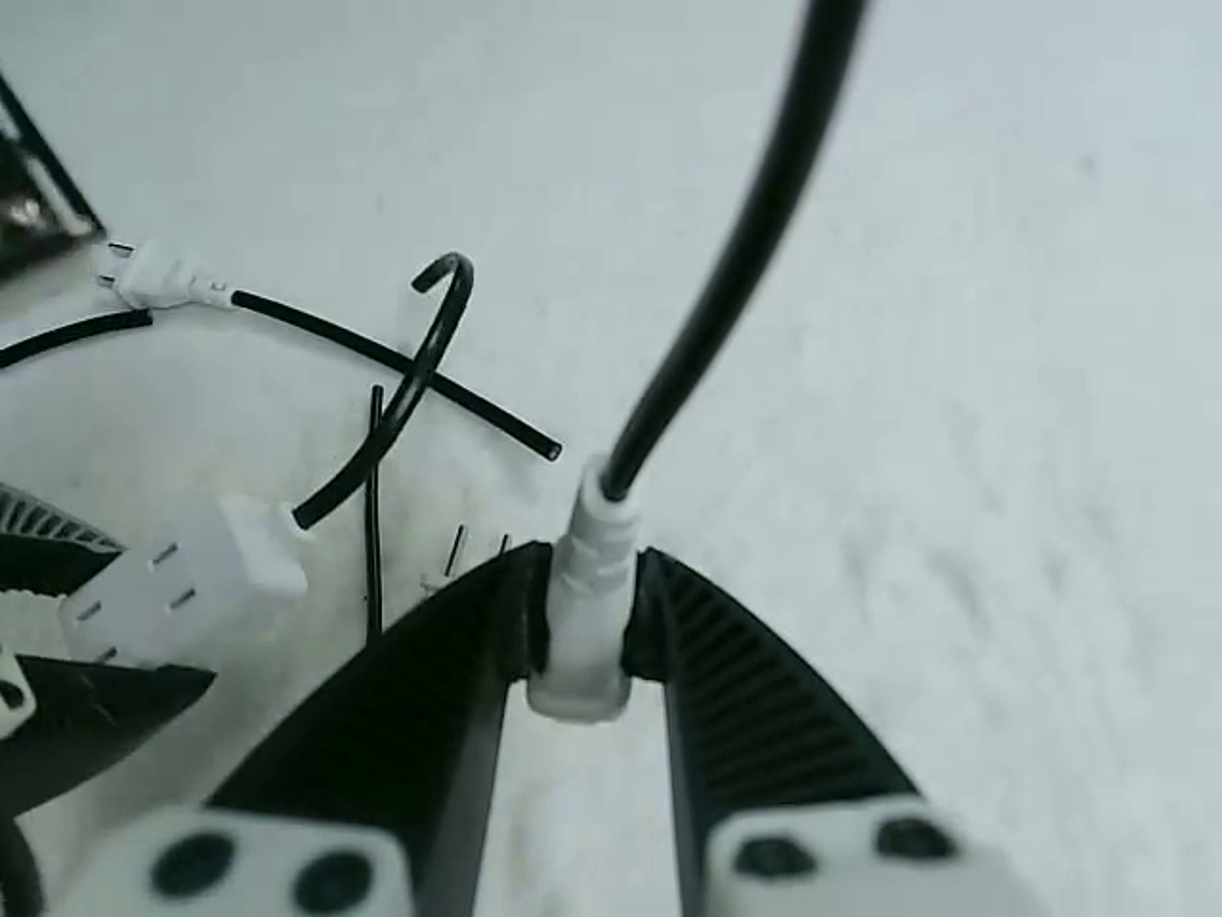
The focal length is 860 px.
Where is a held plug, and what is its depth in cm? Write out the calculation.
Location: (579, 646)
Edges: (548, 581), (633, 596)
Apparent size = √((633 - 548)² + (596 - 581)²) = 86 px
True size ≈ 1.3 cm
Distance = focal length · true size / apparent size = 860 · 1.3 / 86 = 13.0 cm
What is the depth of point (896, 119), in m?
0.288
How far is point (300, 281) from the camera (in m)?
0.290
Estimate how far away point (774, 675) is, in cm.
10.6
